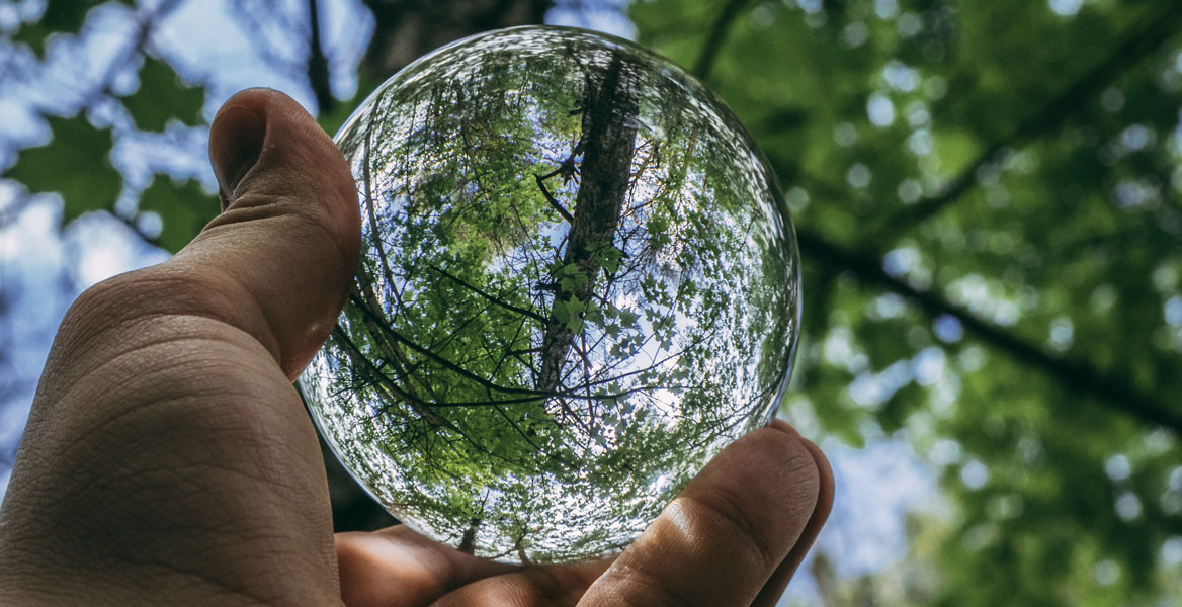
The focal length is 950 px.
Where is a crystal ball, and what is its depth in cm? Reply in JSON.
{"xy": [555, 295], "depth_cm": 13.5}
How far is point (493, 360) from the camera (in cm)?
13.7
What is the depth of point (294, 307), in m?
0.15
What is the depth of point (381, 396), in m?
0.15
